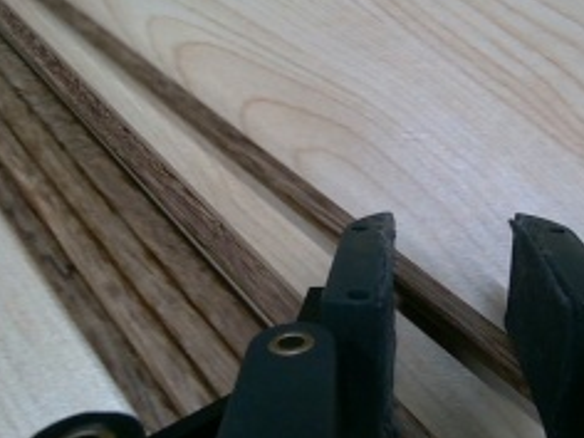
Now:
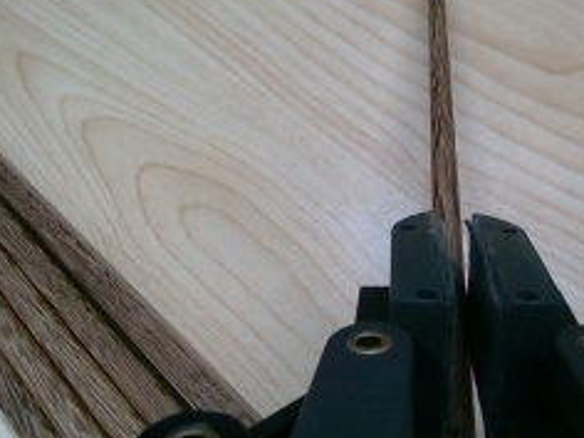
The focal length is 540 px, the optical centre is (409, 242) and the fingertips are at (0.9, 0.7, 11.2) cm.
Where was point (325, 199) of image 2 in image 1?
[463, 146]
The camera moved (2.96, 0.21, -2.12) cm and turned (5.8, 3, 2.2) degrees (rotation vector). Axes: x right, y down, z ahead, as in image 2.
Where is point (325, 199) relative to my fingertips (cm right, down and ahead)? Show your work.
In image 1: (463, 146)
Lens distortion: small
Without the rotation = (463, 146) rotated by (-5.8, -3, -2.2) degrees = (431, 200)
Disparity in x = 431 − 325 = 106 px
Pixels from centre = 431 − 409 = 22 px
Depth = (focal length × move right − pixels from centre × move ahead) ÷ disparity = (540 × 2.96 − 22 × (-2.12)) ÷ 106 = (1598.4 − (-46.64)) ÷ 106 = 1645.04 ÷ 106 = 15.5 cm
Right of the camera = (x − centre x) × depth ÷ focal length = (325 − 409) × 15.5 ÷ 540 = -2.4 cm
Down from the camera = (y − centre y) × depth ÷ focal length = (199 − 242) × 15.5 ÷ 540 = -1.2 cm
Offset = (right, down, depth) − fingertips = (-2.4, -1.2, 15.5) − (0.9, 0.7, 11.2) = (-3.3, -1.9, 4.3) cm
Between the fingers? no
